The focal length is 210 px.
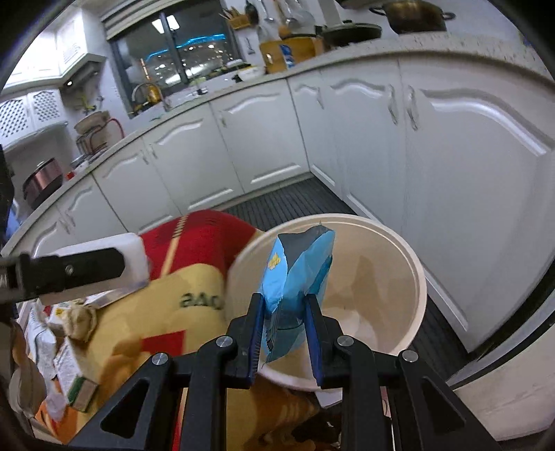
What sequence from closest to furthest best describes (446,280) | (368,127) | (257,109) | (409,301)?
(409,301), (446,280), (368,127), (257,109)

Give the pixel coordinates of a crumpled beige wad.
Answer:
[78,321]

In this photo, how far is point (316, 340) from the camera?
83mm

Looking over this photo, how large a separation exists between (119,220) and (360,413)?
168.2 centimetres

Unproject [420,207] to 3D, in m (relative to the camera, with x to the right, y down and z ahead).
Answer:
(0.386, -0.107, 0.486)

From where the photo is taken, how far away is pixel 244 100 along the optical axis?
3.309 feet

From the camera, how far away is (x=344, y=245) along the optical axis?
358 millimetres

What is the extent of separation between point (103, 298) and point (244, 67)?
5.759ft

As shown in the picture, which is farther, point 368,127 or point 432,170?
point 368,127

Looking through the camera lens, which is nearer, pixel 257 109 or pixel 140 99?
pixel 257 109

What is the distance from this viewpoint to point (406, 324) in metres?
0.212

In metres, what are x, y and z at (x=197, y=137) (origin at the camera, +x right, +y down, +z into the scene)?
(-0.482, -0.639, 1.076)

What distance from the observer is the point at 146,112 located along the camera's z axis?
4.083 ft

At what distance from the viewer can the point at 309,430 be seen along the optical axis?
418 mm

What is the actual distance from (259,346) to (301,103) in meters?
1.222

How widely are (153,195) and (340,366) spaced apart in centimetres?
147.7

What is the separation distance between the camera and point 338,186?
3.358ft

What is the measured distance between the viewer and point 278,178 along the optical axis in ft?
4.510
